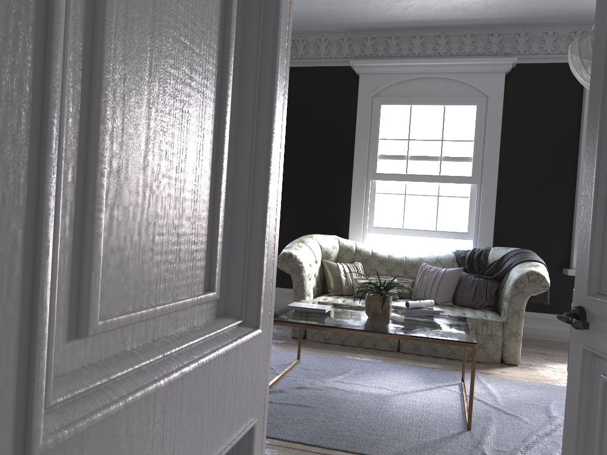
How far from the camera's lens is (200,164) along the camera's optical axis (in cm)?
75

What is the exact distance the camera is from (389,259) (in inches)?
254

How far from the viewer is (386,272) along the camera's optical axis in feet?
21.0

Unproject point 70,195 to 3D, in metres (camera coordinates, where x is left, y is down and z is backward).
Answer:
(0.22, -0.04, -0.50)

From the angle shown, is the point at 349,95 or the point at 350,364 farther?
the point at 349,95

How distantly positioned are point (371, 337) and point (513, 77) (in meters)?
3.85

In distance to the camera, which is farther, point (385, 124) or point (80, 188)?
point (385, 124)

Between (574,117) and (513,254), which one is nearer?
(513,254)

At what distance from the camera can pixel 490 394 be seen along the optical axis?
13.5ft

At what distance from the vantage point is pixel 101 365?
543 mm

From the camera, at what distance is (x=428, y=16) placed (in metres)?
6.48

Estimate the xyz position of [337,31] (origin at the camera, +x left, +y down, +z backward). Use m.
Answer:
(-0.46, -2.81, -7.15)

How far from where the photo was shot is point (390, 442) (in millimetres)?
3061

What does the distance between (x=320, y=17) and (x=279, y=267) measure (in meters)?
3.33

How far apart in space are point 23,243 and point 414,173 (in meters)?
6.80

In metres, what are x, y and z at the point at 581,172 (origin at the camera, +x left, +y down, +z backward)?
(-3.37, -0.80, -6.36)

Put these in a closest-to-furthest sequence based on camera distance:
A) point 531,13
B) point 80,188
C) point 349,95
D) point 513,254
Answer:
point 80,188 → point 513,254 → point 531,13 → point 349,95

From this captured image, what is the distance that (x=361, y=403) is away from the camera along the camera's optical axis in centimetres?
372

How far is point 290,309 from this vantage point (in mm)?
4159

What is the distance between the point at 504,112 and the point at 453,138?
711mm

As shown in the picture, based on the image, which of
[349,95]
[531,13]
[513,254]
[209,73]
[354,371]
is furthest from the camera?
[349,95]

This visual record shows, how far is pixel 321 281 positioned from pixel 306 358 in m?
1.50

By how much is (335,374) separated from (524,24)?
5.01 m
